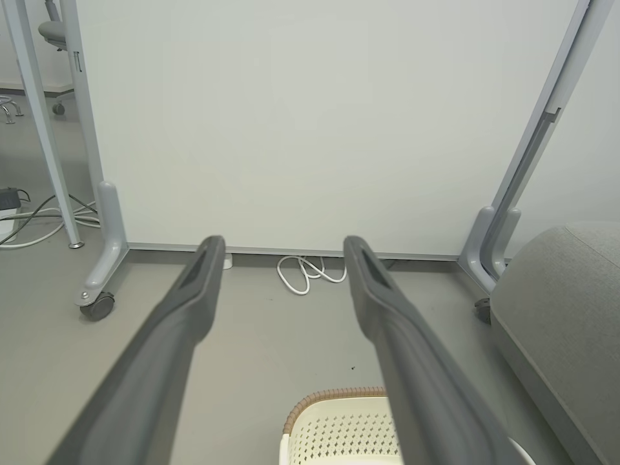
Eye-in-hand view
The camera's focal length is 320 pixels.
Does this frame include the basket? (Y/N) Y
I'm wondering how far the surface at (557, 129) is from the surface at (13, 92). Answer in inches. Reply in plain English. Just about 140 inches.
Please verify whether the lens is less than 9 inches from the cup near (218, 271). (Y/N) I can't find the cup in this picture.
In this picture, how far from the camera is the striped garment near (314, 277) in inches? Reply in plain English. This image doesn't seem to have a striped garment in it.
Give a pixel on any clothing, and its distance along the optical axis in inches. I'd need a view that shows the clothing, and this one doesn't.
